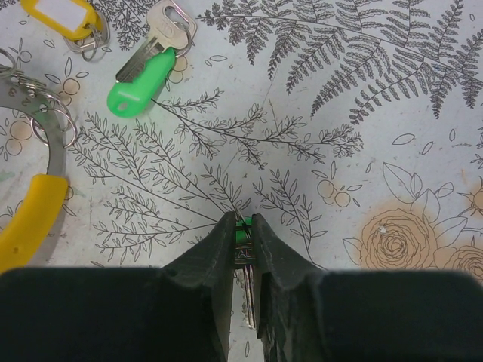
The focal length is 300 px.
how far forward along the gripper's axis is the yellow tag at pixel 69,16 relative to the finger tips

0.087 m.

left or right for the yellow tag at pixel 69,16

Left.

